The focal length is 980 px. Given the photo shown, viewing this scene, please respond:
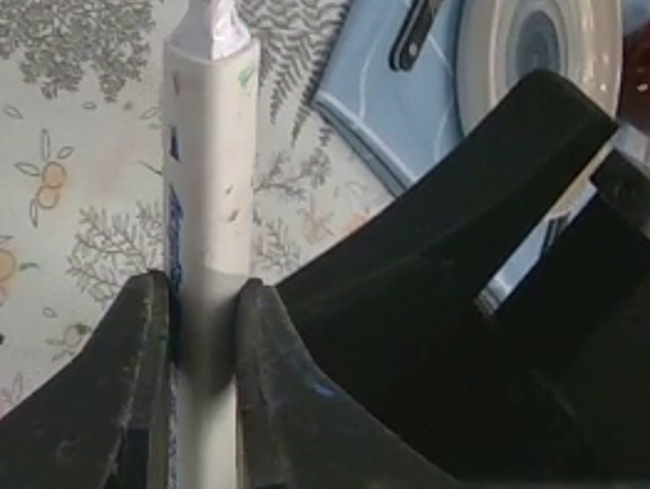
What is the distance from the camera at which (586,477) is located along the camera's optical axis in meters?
0.191

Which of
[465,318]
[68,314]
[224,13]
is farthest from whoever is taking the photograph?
[68,314]

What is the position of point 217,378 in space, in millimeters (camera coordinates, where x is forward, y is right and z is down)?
(144, -16, 20)

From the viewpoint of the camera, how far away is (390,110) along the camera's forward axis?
48.1 cm

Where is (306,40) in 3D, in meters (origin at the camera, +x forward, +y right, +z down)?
(0.431, -0.009, -0.091)

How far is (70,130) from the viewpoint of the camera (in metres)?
0.330

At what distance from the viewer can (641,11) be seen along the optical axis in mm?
735

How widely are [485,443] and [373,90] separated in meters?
0.287

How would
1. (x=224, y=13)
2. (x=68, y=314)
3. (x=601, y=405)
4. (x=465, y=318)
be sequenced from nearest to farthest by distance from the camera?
(x=224, y=13) < (x=601, y=405) < (x=465, y=318) < (x=68, y=314)

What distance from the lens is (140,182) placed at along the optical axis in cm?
35.9

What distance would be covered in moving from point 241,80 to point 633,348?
0.103 m

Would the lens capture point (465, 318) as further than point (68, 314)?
No

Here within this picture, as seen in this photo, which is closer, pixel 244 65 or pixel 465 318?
pixel 244 65

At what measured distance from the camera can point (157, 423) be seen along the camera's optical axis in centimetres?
10.6

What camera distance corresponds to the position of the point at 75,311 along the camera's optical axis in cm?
34.1

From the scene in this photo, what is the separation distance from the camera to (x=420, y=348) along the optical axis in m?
0.211

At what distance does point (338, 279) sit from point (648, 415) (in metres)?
0.061

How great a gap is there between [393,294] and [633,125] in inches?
22.68

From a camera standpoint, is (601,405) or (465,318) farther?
(465,318)

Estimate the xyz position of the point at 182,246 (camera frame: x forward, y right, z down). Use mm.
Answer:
(132, -20, 0)

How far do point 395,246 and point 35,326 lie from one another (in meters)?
0.176

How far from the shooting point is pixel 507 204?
19.4 cm
